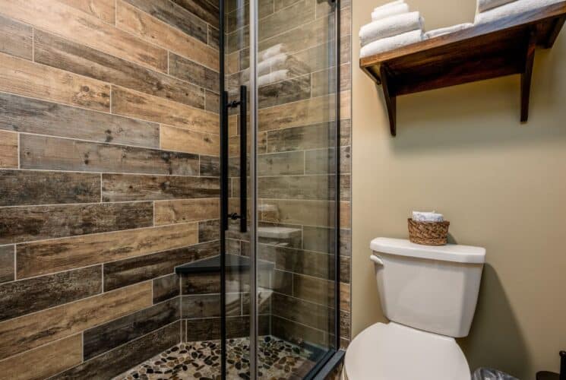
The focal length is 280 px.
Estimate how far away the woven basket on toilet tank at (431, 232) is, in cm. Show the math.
Endpoints: (407, 231), (448, 233)
Real size ≈ 16.3 cm
Apparent size = √((448 - 407)² + (233 - 231)²) = 41 px
Depth = focal length · real size / apparent size = 280 · 16.3 / 41 = 111.3 cm
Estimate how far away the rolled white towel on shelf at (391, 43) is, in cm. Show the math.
Endpoints: (359, 52), (423, 34)
Real size ≈ 25.8 cm
Apparent size = √((423 - 359)² + (52 - 34)²) = 66 px
Depth = focal length · real size / apparent size = 280 · 25.8 / 66 = 109.5 cm
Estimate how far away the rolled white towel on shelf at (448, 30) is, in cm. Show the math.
Endpoints: (422, 36), (473, 24)
Real size ≈ 18.8 cm
Apparent size = √((473 - 422)² + (36 - 24)²) = 52 px
Depth = focal length · real size / apparent size = 280 · 18.8 / 52 = 101.2 cm
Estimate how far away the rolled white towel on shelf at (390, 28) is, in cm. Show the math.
Endpoints: (358, 36), (422, 18)
Real size ≈ 25.5 cm
Apparent size = √((422 - 358)² + (36 - 18)²) = 66 px
Depth = focal length · real size / apparent size = 280 · 25.5 / 66 = 108.2 cm
